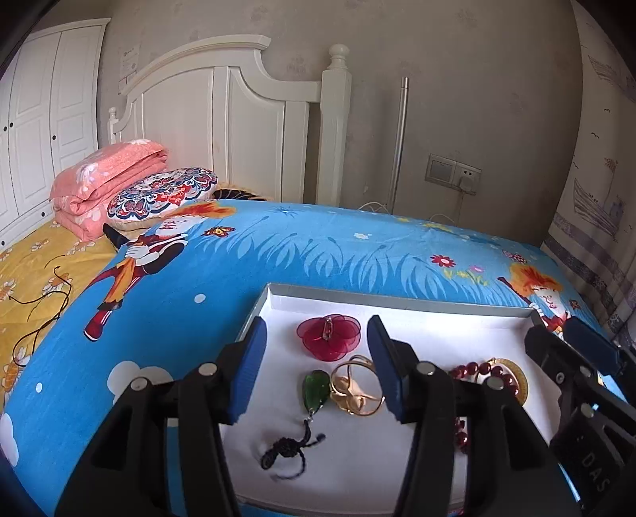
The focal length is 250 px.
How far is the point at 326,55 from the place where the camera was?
1.886 feet

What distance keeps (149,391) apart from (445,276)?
329 millimetres

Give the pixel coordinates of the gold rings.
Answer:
(358,392)

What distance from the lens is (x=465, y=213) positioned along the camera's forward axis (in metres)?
0.683

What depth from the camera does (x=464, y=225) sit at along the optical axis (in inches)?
27.65

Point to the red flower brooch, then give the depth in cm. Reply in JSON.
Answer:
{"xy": [329, 336], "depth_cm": 17.9}

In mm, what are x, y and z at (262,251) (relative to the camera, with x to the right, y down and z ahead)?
(-72, -14, 316)

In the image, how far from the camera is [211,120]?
77.8cm

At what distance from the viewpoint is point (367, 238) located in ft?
1.195

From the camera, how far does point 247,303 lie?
0.236 metres

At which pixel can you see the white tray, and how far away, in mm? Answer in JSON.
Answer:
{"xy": [278, 296], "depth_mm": 216}

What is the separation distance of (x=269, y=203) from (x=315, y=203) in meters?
0.390

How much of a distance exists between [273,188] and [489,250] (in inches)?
27.98

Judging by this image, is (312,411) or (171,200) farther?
(171,200)

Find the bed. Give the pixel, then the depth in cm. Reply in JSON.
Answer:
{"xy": [278, 255], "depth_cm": 31.1}

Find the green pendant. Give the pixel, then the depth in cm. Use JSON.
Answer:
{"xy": [315, 390], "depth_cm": 15.5}

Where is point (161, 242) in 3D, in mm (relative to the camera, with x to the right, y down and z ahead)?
(-232, -29, 311)

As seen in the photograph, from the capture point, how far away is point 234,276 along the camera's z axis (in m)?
0.268

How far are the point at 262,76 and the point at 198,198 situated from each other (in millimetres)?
474

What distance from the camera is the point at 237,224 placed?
14.27 inches

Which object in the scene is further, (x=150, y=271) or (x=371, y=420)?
(x=150, y=271)

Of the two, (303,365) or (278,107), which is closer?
(303,365)
